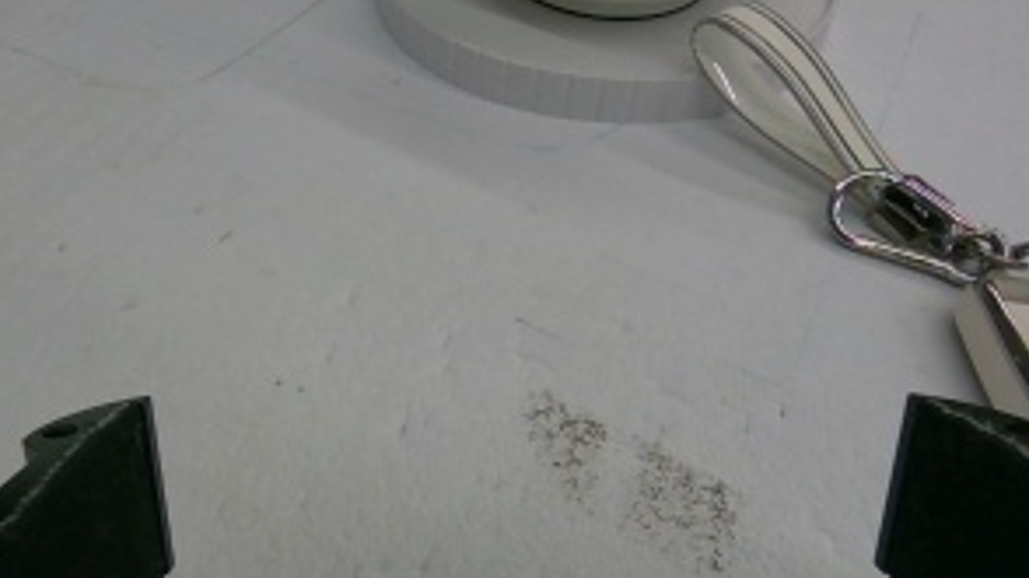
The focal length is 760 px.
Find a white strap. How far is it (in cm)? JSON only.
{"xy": [764, 64], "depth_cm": 22.9}
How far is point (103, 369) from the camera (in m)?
0.180
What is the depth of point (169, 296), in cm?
19.5
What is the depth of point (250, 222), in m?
0.211
